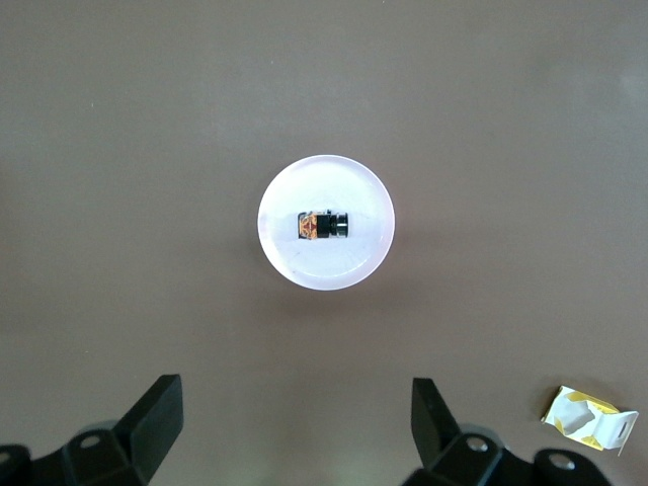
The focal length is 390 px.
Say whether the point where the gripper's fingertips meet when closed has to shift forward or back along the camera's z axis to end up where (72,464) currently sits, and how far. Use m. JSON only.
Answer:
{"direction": "back", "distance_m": 0.066}

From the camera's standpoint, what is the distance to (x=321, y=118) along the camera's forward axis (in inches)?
20.58

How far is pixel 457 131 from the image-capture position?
532 millimetres

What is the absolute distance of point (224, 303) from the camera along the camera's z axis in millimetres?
569

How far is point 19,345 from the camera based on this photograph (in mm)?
572

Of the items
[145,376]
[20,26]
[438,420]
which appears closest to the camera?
[438,420]

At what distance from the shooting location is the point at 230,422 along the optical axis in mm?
609

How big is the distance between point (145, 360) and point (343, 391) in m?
0.303

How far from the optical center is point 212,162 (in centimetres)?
52.9

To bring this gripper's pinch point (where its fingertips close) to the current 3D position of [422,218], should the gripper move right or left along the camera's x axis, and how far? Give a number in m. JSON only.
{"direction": "right", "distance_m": 0.147}

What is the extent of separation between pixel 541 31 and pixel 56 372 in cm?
83.7

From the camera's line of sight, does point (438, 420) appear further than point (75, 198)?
No

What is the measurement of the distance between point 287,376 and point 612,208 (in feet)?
1.763

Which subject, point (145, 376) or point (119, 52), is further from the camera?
point (145, 376)

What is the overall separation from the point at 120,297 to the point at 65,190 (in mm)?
164

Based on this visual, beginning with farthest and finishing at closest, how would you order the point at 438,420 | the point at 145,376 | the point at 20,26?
1. the point at 145,376
2. the point at 20,26
3. the point at 438,420

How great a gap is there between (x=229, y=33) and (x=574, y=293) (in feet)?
2.003

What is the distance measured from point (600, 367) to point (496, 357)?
171mm

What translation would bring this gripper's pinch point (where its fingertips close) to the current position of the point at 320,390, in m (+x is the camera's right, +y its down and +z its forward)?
(0.001, 0.165, 0.439)

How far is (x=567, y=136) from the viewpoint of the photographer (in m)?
0.538

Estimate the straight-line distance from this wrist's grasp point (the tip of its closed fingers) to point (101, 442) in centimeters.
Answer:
7.7

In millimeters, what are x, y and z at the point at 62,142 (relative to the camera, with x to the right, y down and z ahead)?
(-352, -136, 517)

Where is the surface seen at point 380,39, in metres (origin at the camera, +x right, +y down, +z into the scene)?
(0.070, -0.266, 0.506)

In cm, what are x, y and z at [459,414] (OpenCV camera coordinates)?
(21.1, 27.1, 62.0)

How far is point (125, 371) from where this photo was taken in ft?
1.921

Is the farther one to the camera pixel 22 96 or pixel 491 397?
pixel 491 397

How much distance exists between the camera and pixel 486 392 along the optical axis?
0.613 m
